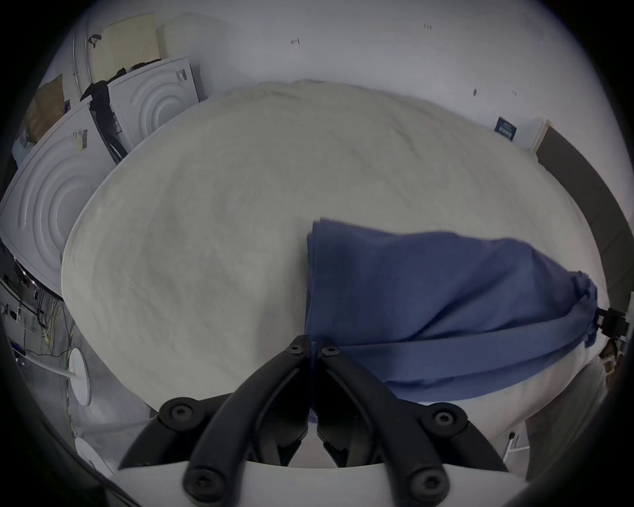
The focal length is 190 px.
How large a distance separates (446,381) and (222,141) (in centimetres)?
44.8

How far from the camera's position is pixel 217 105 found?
1.504ft

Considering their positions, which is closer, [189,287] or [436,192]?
[189,287]

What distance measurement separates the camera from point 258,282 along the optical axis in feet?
0.47

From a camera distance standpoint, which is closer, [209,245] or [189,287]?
[189,287]

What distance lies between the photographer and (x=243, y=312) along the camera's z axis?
0.427 feet

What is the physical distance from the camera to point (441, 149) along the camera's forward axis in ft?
0.90

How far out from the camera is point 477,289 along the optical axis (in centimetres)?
13.5

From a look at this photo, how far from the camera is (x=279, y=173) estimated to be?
8.43 inches

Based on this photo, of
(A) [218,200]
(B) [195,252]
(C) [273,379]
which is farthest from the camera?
(A) [218,200]

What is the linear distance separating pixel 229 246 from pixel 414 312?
0.17 meters

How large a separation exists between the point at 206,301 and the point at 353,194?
0.575ft

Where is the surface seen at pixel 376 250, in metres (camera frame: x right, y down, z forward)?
(0.048, -0.004, 0.149)

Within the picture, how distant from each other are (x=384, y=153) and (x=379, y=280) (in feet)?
0.67

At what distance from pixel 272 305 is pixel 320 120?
1.123 feet

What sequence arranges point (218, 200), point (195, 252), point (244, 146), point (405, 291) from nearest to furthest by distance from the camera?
point (405, 291), point (195, 252), point (218, 200), point (244, 146)

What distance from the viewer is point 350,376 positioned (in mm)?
66

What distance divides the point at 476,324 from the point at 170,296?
27.4 centimetres

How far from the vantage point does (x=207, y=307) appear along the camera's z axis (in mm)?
131

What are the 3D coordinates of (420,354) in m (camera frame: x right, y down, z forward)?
(0.074, 0.072, 0.110)

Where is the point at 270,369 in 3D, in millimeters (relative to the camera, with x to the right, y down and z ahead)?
(-21, 50, 71)

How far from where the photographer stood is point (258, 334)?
122 millimetres

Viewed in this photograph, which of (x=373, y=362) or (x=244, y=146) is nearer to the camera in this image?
(x=373, y=362)
